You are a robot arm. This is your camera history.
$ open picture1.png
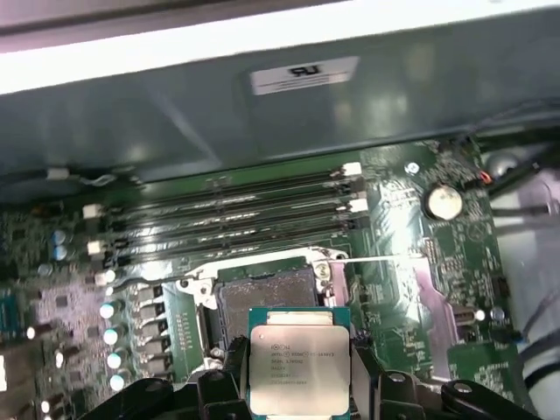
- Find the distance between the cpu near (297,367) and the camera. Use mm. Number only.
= 148
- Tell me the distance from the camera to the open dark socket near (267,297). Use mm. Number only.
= 205
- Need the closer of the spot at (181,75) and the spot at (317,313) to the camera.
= spot at (181,75)
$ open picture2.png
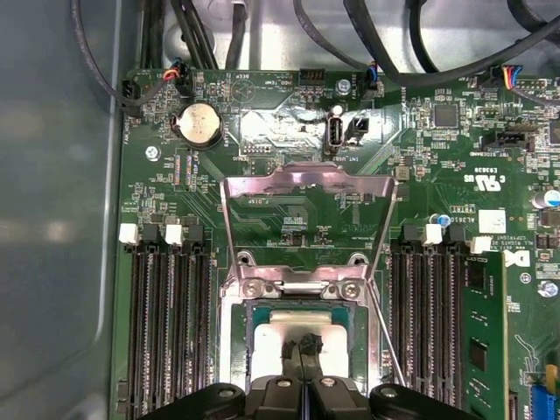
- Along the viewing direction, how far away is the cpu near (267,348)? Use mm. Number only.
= 159
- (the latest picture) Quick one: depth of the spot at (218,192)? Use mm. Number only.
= 172
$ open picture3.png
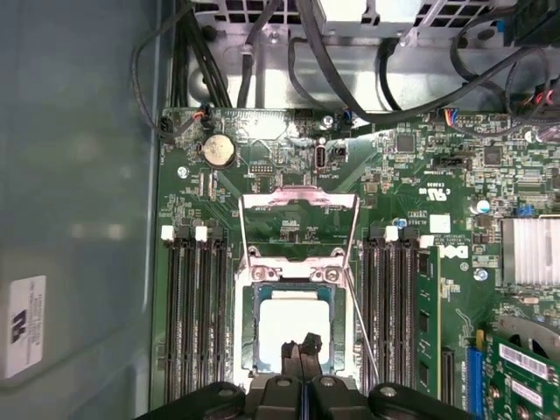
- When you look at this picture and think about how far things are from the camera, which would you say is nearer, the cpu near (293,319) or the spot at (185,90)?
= cpu near (293,319)
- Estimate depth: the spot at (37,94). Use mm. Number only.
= 117
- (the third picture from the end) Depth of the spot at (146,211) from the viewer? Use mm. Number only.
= 208
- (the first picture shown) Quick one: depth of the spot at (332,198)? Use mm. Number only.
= 206
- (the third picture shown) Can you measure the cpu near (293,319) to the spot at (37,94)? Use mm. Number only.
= 171
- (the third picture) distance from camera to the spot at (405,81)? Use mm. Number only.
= 246
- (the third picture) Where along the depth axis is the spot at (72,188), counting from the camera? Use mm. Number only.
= 137
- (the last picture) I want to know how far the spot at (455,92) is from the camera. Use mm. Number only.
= 218
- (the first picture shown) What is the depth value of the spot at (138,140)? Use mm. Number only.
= 138
